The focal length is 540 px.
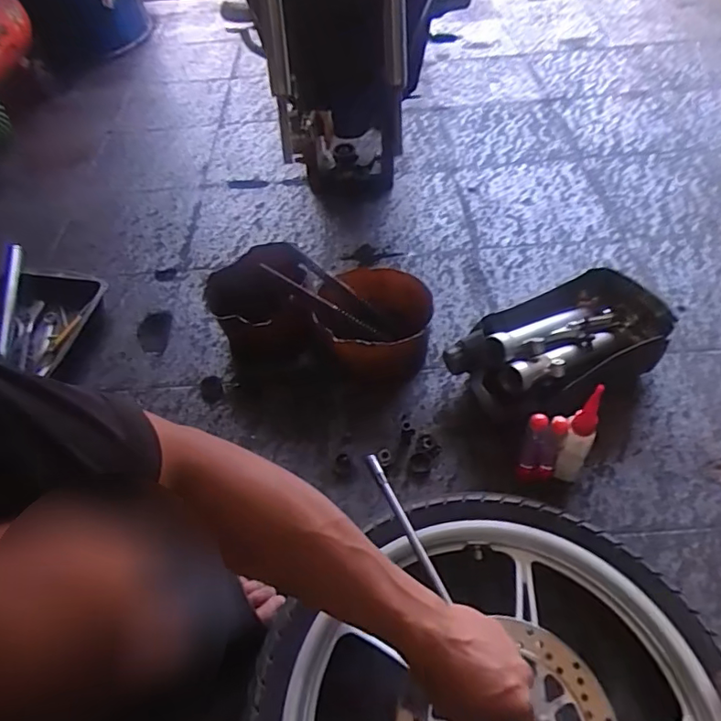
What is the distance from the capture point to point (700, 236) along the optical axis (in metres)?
1.061

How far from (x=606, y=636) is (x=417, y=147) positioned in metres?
1.106

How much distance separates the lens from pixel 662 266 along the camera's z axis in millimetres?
1013

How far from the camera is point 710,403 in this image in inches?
32.76

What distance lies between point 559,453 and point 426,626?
1.190 feet

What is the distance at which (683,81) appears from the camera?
1426 mm

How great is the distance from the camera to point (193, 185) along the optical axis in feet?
4.208

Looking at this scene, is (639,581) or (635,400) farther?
(635,400)

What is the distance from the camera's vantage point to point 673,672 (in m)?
0.577

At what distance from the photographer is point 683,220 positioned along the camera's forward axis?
3.583ft

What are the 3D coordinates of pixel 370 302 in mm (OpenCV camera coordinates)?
(16, -95, 880)

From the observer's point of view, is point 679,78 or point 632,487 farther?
point 679,78

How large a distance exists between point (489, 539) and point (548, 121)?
1114 mm

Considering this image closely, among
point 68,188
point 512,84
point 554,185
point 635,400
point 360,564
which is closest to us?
point 360,564

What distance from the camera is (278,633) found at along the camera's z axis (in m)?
0.601

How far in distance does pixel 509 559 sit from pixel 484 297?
49.2 centimetres

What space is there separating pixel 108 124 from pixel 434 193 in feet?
3.039

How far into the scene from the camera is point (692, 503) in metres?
0.731

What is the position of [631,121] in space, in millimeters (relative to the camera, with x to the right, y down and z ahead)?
(667, -589, 1326)

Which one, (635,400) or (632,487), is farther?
(635,400)

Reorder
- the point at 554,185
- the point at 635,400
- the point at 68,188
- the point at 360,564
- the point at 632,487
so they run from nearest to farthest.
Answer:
the point at 360,564, the point at 632,487, the point at 635,400, the point at 554,185, the point at 68,188

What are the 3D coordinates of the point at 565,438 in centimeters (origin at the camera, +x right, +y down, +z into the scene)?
(26.5, 10.1, 69.6)

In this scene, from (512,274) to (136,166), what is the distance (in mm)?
976
